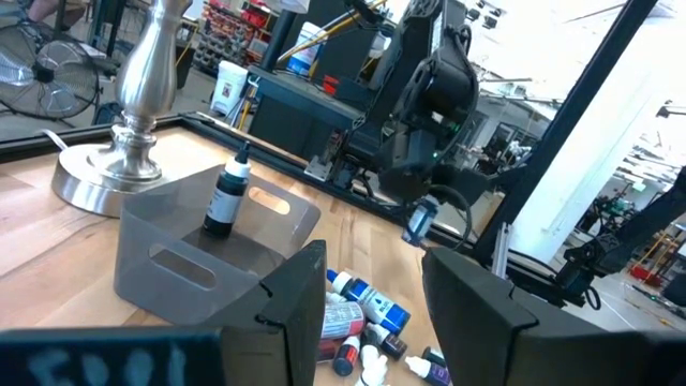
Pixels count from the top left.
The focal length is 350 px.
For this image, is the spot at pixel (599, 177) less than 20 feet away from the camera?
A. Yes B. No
A
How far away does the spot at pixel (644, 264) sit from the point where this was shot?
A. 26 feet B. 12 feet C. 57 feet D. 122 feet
B
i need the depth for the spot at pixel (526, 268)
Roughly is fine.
3 feet
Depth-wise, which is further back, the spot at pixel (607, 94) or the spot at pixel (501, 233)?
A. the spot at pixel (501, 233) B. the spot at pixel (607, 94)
B
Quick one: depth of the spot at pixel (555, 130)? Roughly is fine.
2 feet
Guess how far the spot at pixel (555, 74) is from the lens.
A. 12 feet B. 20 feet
A
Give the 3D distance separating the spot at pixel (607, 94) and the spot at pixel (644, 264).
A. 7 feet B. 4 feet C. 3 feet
A
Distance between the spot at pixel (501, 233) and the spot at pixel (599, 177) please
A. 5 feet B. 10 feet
B
